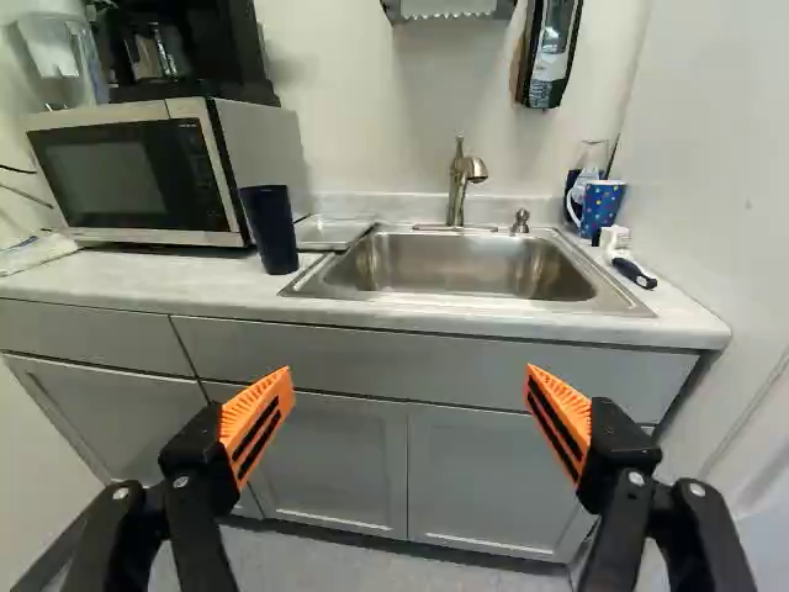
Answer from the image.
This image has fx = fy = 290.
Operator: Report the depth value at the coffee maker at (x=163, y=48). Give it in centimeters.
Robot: 59.4 cm
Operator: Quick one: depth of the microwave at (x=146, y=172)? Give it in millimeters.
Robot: 606 mm
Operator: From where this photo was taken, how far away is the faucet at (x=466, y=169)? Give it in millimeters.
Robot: 655 mm
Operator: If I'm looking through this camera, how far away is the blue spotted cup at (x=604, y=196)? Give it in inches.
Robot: 28.0 in
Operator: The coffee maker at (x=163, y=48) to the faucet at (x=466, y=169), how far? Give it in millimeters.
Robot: 700 mm
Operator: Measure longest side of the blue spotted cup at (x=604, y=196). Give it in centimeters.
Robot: 12.1 cm
